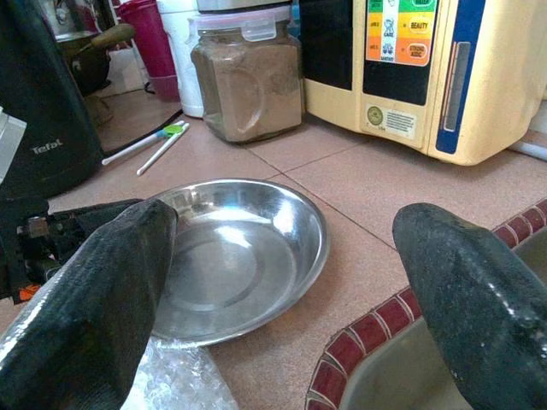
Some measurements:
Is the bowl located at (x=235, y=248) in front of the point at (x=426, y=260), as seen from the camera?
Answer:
no
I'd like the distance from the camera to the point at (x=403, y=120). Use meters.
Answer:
Somewhere near 0.323 m.
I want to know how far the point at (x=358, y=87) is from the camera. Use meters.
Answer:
I'd say 0.357 m.
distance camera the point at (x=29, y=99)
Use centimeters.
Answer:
Its depth is about 33.7 cm.
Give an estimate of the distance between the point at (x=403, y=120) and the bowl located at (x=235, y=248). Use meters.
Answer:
The distance is about 0.199 m.
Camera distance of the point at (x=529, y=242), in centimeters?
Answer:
26.1 cm or so.
